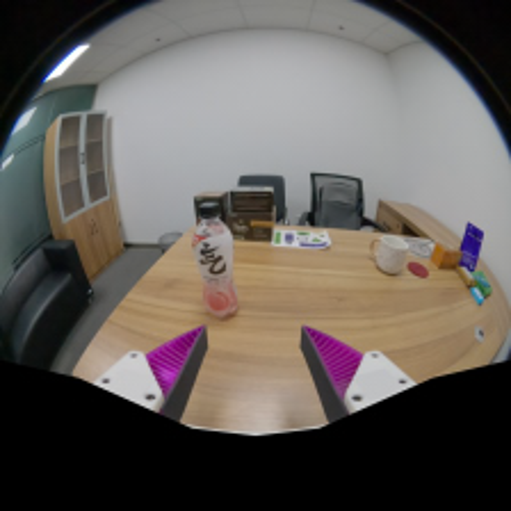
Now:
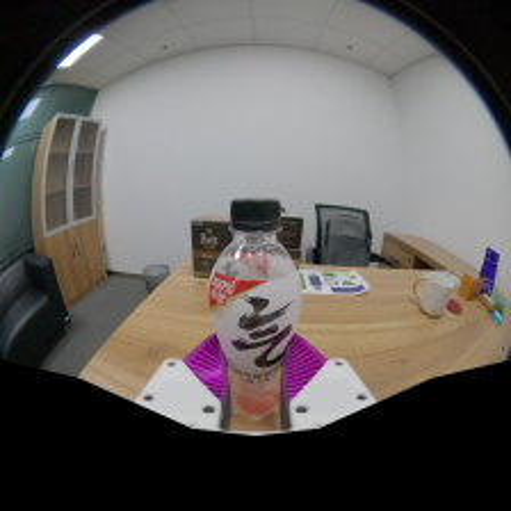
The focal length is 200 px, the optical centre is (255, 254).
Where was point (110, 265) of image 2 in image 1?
[127, 238]
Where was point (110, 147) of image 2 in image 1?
[118, 132]
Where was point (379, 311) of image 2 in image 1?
[334, 262]
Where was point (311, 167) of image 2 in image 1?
[308, 138]
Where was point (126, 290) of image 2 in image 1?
[143, 259]
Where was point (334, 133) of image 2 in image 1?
[329, 106]
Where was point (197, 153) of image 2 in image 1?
[201, 131]
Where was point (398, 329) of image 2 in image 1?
[345, 277]
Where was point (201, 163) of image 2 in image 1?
[206, 139]
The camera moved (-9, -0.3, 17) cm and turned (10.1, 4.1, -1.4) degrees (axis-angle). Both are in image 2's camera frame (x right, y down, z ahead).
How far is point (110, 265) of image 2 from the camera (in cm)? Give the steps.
In image 1: (127, 238)
Lens distortion: too large to triangulate
Depth by eye ≈ 189.1 cm
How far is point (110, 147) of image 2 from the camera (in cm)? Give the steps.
In image 1: (118, 132)
Lens distortion: too large to triangulate
Depth by eye ≈ 146.7 cm
